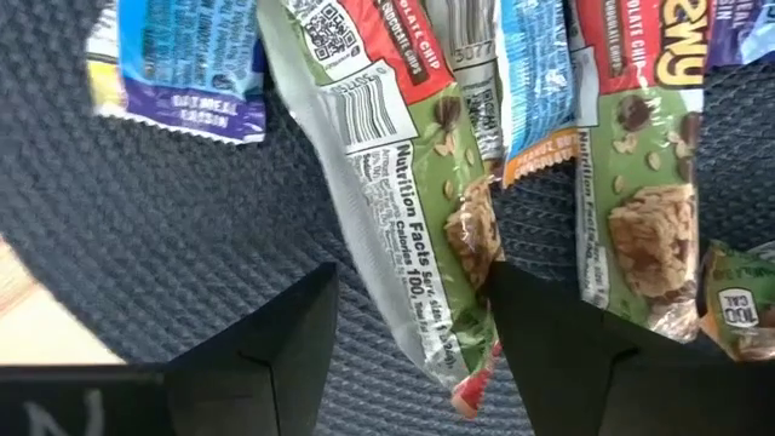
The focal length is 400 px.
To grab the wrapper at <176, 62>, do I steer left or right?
left

